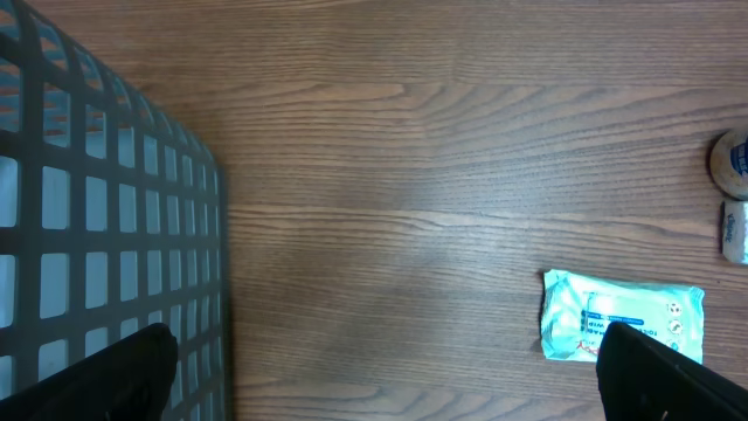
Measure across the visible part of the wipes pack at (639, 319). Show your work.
Actual size ~ 12.7 cm
Edge pixels: (543, 314), (702, 323)
Size in the image = sqrt((702 - 543)**2 + (323 - 314)**2) = 159 px
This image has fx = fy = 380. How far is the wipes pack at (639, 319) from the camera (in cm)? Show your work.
Distance = focal length * actual size / size in the image = 380 * 12.7 / 159 = 30.4 cm
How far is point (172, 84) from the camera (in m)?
0.39
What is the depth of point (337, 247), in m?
0.36
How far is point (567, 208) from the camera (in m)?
0.34
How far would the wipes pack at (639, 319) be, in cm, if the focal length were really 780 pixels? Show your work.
Distance = focal length * actual size / size in the image = 780 * 12.7 / 159 = 62.3 cm
